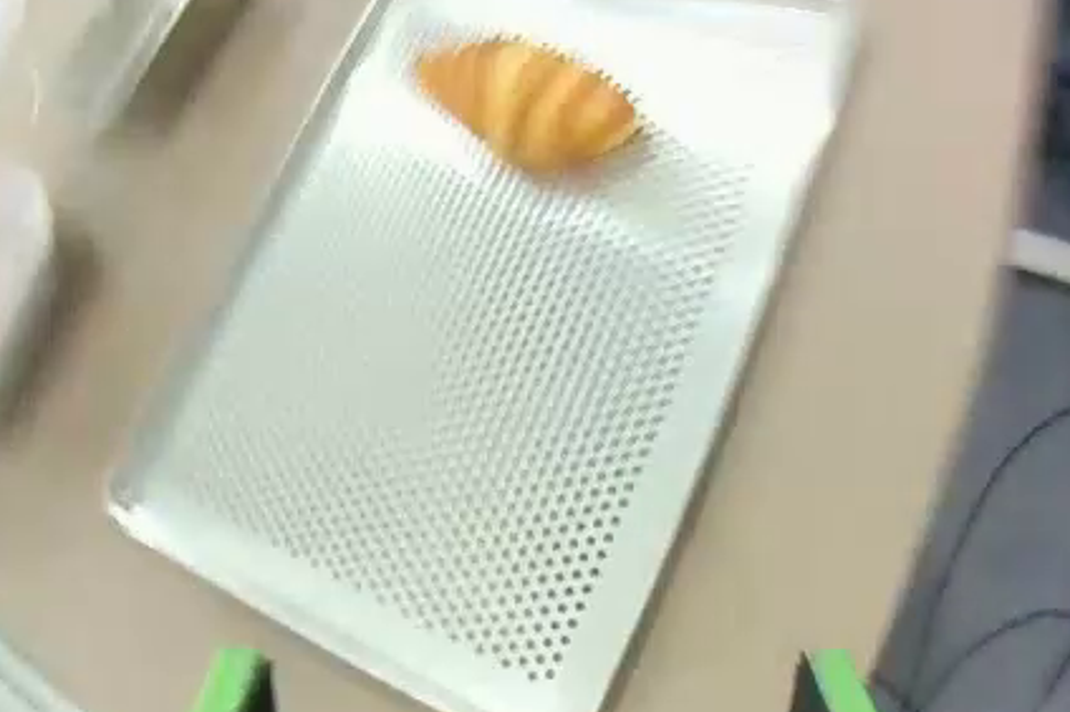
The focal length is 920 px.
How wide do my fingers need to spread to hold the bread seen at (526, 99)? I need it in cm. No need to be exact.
6 centimeters.

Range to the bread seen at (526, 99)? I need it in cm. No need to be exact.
44 centimeters.

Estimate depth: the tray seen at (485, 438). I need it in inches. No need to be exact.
17 inches.

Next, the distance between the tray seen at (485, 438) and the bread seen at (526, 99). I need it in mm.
169 millimeters.

